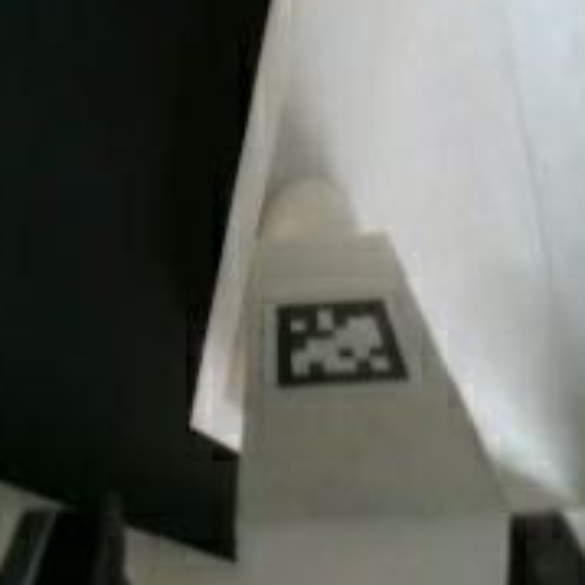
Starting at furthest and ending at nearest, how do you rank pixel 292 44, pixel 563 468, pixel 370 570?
pixel 563 468, pixel 292 44, pixel 370 570

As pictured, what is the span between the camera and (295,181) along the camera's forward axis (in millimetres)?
151

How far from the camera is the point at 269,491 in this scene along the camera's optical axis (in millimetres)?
67

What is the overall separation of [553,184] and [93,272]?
13.9 cm

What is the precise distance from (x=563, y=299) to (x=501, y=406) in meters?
0.026

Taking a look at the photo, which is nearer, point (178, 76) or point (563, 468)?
point (178, 76)

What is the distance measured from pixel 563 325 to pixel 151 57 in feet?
0.437

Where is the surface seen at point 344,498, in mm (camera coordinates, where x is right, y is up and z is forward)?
(7, -15, 67)

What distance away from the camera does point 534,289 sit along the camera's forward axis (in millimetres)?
163

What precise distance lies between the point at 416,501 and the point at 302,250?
0.202 feet

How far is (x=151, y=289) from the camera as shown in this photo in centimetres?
15.6

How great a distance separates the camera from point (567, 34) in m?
0.150

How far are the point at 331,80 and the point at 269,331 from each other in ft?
0.215

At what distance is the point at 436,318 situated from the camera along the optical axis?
162mm

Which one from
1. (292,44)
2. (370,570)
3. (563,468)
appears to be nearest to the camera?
(370,570)

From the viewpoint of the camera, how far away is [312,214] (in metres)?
0.147

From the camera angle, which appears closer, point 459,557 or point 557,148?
point 459,557

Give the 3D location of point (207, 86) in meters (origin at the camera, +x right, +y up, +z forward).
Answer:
(-0.024, 0.033, 0.147)

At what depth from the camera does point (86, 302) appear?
0.155m

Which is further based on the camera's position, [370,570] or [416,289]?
[416,289]

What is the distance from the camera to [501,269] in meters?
0.161

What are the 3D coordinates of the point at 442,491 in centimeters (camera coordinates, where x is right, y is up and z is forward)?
(1.9, -1.4, 6.8)

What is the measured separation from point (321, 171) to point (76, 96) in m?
0.072
